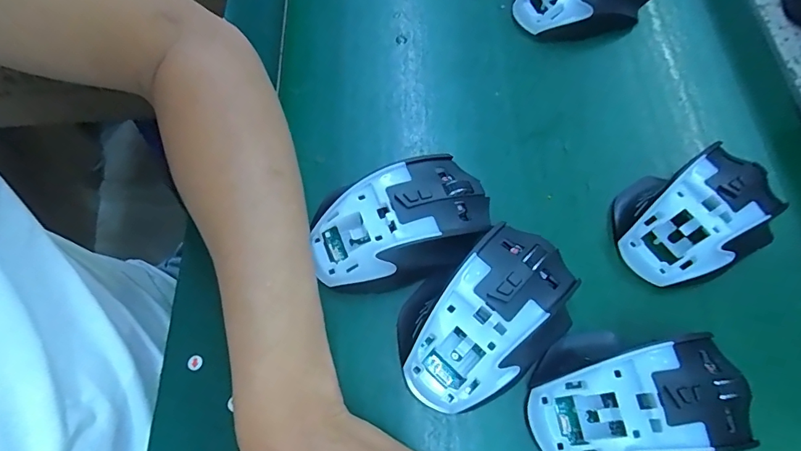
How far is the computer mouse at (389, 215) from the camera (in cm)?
27.2
